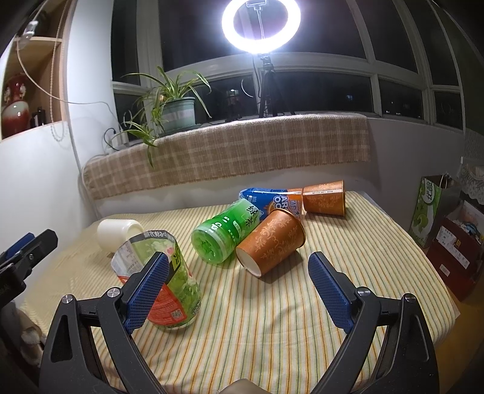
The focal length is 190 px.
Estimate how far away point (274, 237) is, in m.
0.233
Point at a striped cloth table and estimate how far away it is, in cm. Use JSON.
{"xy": [272, 318], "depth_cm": 17.7}
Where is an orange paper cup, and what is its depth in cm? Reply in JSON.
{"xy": [271, 243], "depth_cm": 22.8}
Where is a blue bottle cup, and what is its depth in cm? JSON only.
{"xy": [266, 197], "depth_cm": 34.0}
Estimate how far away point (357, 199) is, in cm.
37.6
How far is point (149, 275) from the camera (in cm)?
8.4
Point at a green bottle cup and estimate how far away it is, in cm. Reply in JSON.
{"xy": [225, 233], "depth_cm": 26.4}
